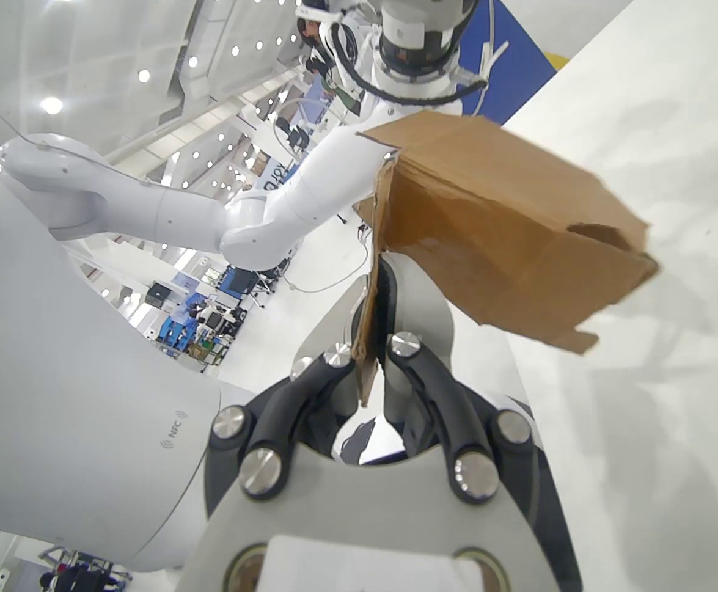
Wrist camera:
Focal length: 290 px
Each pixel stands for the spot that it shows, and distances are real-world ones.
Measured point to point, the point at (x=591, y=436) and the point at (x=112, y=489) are 41.4 cm apart.
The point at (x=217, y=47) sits 482.4 cm from the camera.
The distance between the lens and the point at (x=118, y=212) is 38.5 cm.
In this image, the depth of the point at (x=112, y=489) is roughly 26.6 cm.
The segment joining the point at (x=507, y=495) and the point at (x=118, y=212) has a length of 50.5 cm.
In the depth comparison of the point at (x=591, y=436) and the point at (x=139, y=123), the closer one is the point at (x=591, y=436).
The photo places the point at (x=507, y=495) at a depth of 5.7 cm.
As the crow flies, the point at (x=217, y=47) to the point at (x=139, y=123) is 193.1 cm.
